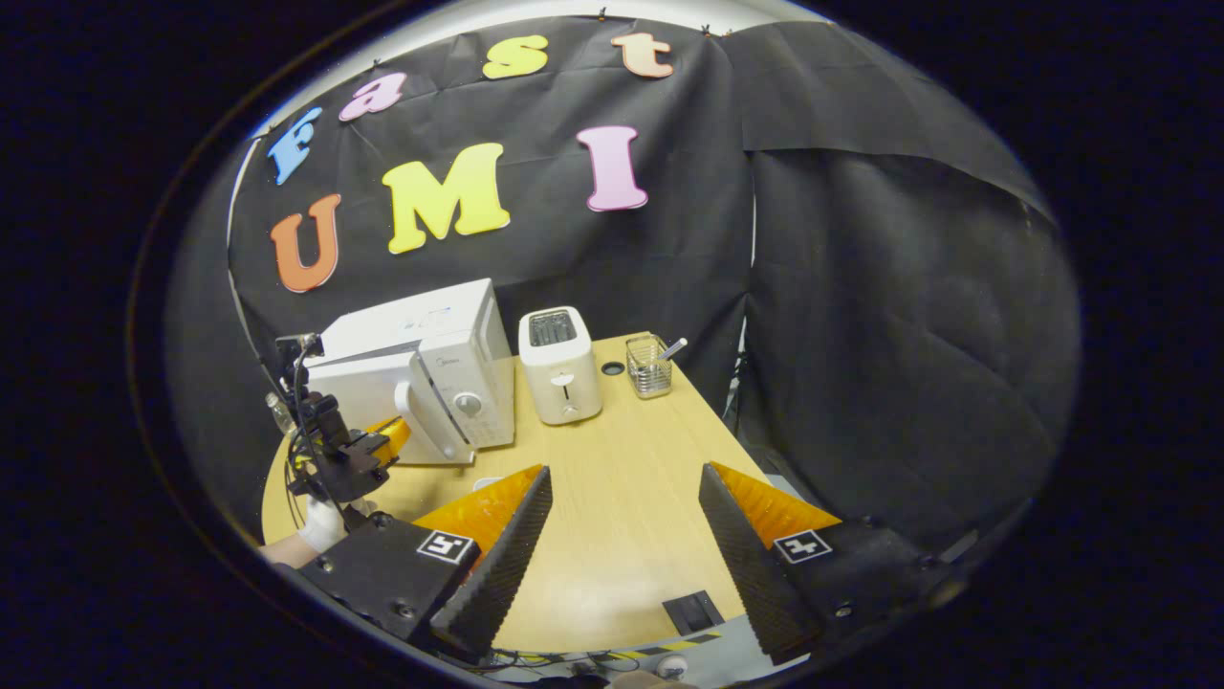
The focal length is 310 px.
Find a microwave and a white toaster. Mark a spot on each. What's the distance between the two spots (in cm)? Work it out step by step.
Microwave: at (418, 365), depth: about 35.8 cm
White toaster: at (555, 338), depth: about 53.7 cm
Offset in the image plane: about 17.1 cm
Depth offset = 53.7 - 35.8 = 17.9 cm
Distance = sqrt(offset in the image plane^2 + depth offset^2) = sqrt(17.1^2 + 17.9^2) = 24.8 cm
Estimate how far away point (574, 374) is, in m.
0.497
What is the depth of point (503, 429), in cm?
46.8
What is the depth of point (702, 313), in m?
0.958
